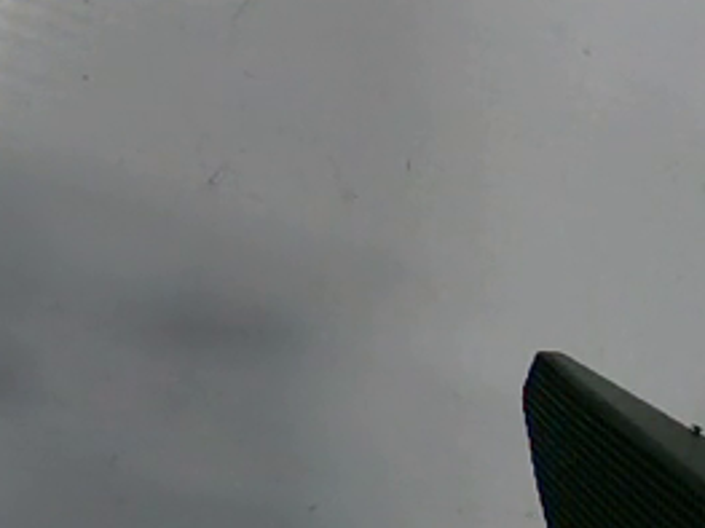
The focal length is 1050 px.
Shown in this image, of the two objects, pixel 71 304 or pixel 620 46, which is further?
pixel 620 46

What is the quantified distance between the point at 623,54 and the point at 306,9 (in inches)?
3.53

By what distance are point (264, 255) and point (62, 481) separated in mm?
71

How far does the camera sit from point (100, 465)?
24.5 centimetres

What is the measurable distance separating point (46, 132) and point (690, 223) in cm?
17.8

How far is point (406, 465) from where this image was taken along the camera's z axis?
27.7 cm

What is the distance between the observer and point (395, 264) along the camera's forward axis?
266mm

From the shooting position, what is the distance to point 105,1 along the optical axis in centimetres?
22.8

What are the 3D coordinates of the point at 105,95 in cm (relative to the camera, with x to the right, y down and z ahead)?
(-5.5, -3.8, 23.1)

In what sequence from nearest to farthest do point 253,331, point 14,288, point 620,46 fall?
point 14,288 → point 253,331 → point 620,46

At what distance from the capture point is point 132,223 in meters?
0.238

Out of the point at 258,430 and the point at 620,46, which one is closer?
the point at 258,430

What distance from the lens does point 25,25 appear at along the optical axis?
22.2cm

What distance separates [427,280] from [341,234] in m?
0.027

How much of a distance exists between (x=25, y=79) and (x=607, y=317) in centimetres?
16.7

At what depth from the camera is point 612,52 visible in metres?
0.281

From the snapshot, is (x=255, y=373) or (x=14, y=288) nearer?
(x=14, y=288)

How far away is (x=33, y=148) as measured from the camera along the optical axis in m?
0.227

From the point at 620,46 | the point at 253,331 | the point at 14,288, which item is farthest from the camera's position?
the point at 620,46

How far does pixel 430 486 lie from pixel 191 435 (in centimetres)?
6.8

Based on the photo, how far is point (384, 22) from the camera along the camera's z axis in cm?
25.5

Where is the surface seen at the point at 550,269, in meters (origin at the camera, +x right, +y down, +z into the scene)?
(0.052, 0.001, 0.284)

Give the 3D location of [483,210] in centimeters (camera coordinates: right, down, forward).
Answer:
(3.3, -1.4, 27.4)
